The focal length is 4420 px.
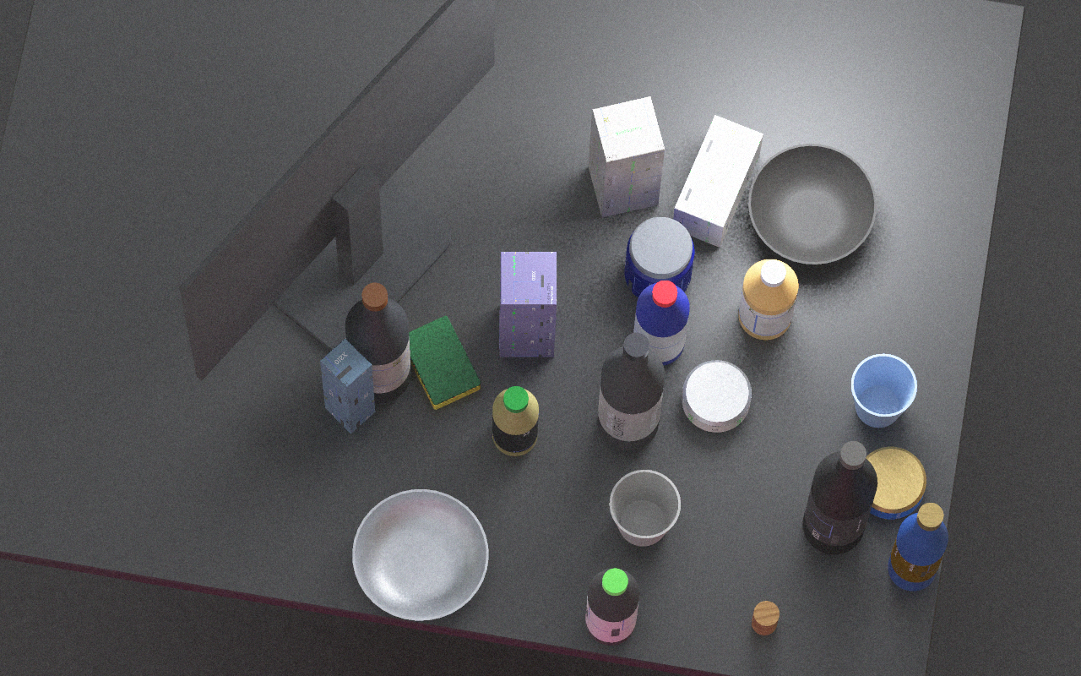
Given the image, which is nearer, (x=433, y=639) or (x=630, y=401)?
(x=630, y=401)

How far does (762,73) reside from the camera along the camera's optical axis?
5599 millimetres

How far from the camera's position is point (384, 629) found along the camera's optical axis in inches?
247.88

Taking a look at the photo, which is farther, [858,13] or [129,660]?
[129,660]

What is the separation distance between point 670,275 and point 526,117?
0.32 metres

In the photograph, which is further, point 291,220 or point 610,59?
point 610,59

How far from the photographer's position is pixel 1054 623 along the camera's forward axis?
6313 mm

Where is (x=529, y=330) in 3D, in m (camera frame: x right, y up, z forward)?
(-0.013, 0.009, 5.378)

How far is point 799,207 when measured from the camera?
553.9cm

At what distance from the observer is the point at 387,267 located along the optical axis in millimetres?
5500

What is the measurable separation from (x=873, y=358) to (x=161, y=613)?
135.8cm

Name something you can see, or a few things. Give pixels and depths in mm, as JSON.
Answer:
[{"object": "bowl", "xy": [812, 204], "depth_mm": 5540}]

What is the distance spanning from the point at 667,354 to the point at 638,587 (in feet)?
1.10

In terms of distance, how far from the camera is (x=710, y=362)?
17.847 feet

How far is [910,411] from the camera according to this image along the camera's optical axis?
546.1 centimetres

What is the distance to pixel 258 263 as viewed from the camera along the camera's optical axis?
5.17 meters

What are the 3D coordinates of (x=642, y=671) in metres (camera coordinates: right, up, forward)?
(0.144, -0.473, 6.282)

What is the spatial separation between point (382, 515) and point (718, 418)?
1.400ft
